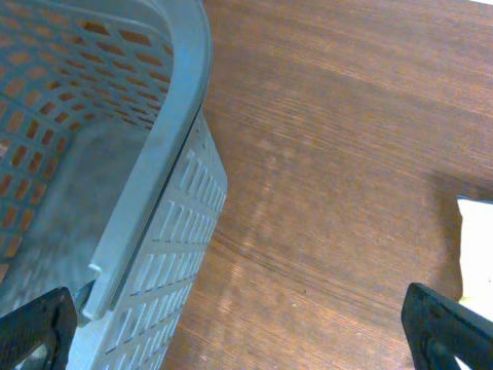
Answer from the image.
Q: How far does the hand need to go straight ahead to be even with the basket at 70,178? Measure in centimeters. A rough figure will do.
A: The approach-axis offset between the TCP and the basket at 70,178 is 33cm.
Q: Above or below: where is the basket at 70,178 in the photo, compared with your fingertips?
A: In the photo, the basket at 70,178 is above the fingertips.
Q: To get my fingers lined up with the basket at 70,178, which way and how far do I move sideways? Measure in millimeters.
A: The left/right displacement of the basket at 70,178 relative to the tool tip is 227mm left.
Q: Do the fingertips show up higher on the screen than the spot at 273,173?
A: No.
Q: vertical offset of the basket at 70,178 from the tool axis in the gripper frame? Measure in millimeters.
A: The TCP, moving up or down in the gripper's own frame to center on the basket at 70,178, needs to go 113mm down.
